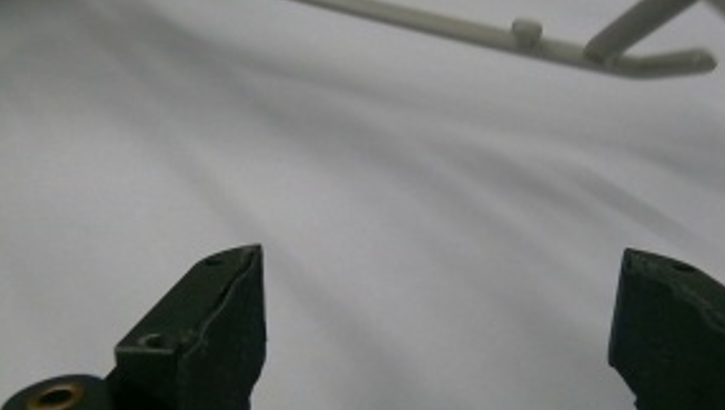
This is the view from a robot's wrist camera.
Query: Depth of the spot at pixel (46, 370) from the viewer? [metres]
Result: Looks like 0.179 m.
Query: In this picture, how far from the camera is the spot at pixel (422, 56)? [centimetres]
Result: The spot at pixel (422, 56) sits about 27.5 cm away.
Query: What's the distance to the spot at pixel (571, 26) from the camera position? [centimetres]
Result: I'd estimate 27.9 cm.
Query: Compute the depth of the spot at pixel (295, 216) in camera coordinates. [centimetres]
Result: Maybe 21.3 cm.
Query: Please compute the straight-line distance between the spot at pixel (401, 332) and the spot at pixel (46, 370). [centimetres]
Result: Looks like 11.6 cm.
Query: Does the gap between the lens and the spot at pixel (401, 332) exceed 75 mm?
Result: yep
